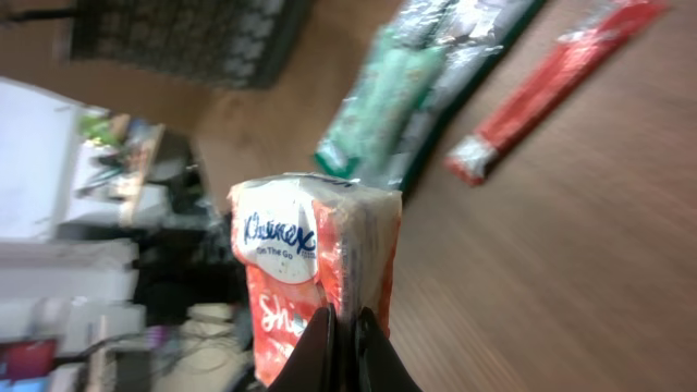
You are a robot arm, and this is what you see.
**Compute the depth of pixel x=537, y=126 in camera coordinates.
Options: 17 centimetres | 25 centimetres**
25 centimetres

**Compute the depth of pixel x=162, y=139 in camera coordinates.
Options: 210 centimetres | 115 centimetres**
210 centimetres

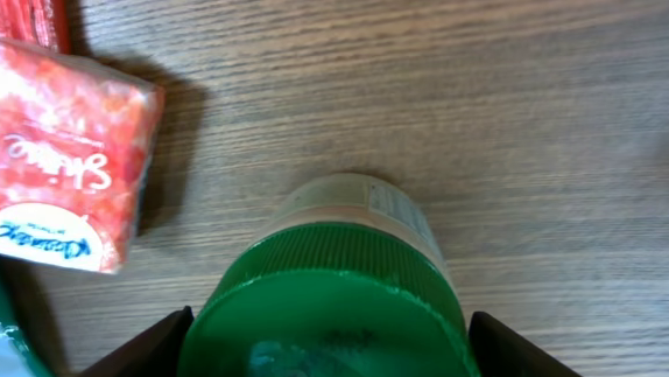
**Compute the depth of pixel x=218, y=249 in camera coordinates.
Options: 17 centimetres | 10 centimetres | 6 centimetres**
17 centimetres

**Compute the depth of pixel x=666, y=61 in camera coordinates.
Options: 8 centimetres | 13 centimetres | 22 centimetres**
13 centimetres

